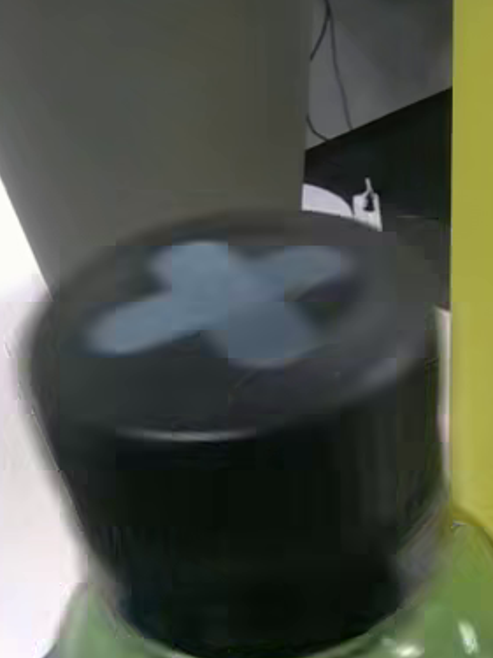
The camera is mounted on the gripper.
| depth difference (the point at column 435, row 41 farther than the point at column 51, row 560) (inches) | 102.0 |
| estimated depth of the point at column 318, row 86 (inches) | 99.2 |
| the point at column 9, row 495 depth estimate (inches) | 12.7 |
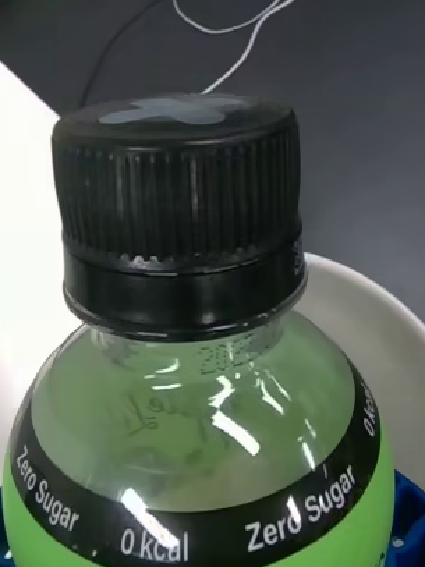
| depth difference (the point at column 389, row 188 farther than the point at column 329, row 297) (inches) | 39.6 |
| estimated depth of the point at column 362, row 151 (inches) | 52.4 |
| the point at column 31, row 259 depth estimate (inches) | 21.5 |
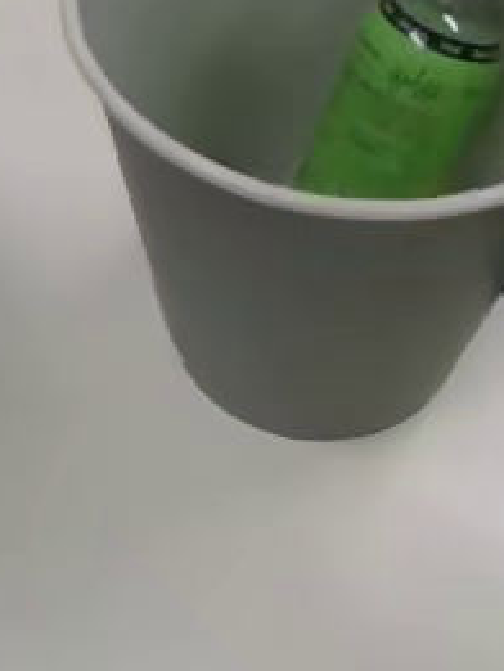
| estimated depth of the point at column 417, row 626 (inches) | 18.3 |
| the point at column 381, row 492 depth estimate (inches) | 19.4 |
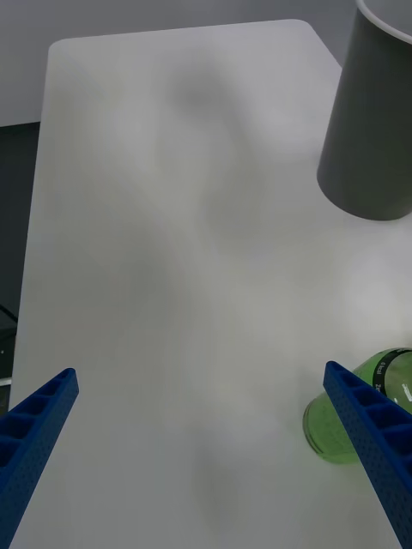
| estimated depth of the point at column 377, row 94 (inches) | 13.6 |
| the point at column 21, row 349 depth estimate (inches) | 14.6 |
